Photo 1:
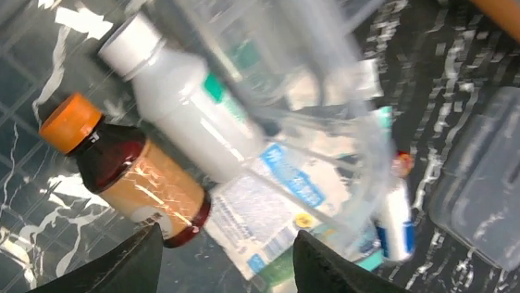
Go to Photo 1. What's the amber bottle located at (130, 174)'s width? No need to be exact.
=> 4 cm
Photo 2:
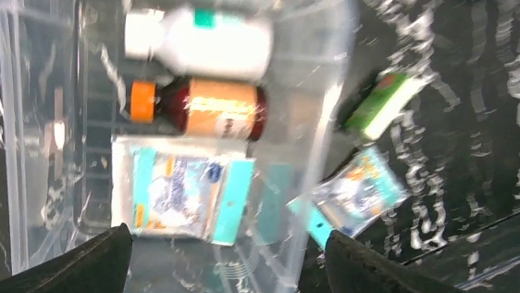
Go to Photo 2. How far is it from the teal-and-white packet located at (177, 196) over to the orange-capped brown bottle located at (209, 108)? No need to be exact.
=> 7 cm
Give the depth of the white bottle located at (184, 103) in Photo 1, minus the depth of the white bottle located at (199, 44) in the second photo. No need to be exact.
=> -6 cm
